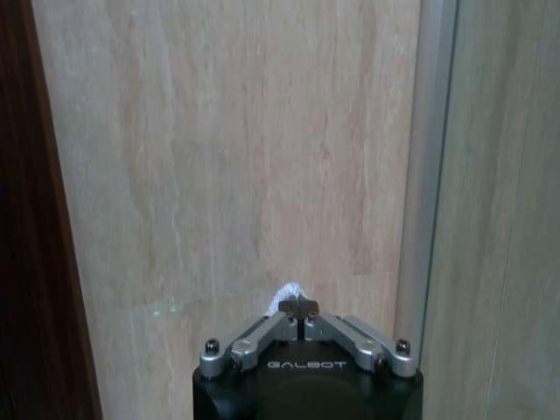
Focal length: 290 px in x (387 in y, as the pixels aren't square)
From the camera's point of view, which is nearer: the surface at (x=248, y=52) or the surface at (x=402, y=381)?
Answer:
the surface at (x=402, y=381)
Along the viewing direction, how far away is the surface at (x=465, y=233) (centimetres)?
Answer:
51.0 centimetres
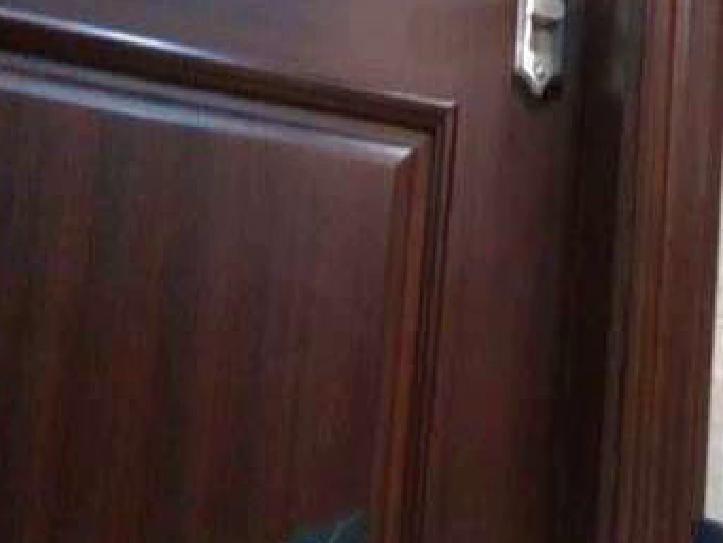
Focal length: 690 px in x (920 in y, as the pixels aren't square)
From the camera's point of view, which is nearer: the surface at (x=601, y=491) or the surface at (x=291, y=3)?
Answer:
the surface at (x=601, y=491)
Along the viewing direction, how far away is the surface at (x=637, y=312) (centimetres)?
Answer:
47.3 centimetres
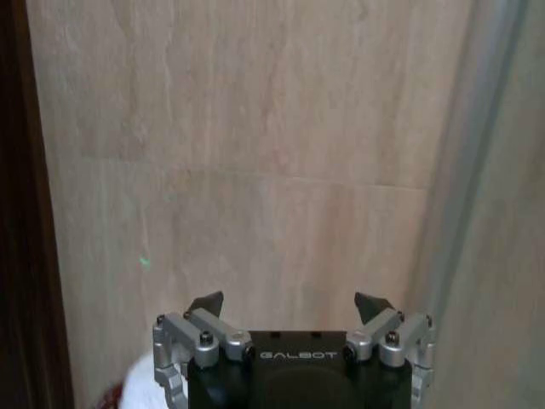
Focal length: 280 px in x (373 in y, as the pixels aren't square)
Along the viewing direction, how far away is the surface at (x=339, y=104) (centimetres)?
Answer:
34.4 centimetres
